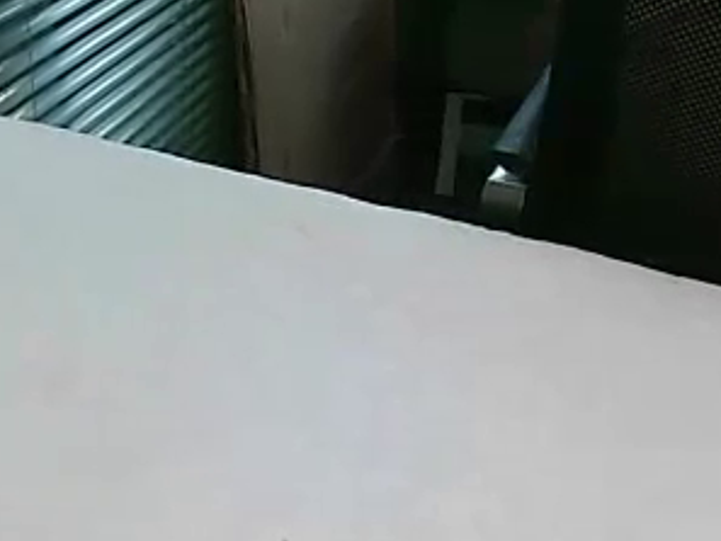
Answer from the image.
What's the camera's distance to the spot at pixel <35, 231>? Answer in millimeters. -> approximately 420 millimetres
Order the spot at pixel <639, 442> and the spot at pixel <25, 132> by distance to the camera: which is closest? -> the spot at pixel <639, 442>
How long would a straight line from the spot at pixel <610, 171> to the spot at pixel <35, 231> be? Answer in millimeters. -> approximately 354 millimetres
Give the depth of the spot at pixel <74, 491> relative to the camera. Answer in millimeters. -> approximately 311 millimetres
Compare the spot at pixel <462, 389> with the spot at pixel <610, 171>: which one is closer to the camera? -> the spot at pixel <462, 389>
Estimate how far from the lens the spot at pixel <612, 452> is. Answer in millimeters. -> approximately 343 millimetres
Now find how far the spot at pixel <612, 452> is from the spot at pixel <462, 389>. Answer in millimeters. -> approximately 51 millimetres
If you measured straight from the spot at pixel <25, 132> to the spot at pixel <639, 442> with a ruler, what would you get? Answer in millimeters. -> approximately 295 millimetres
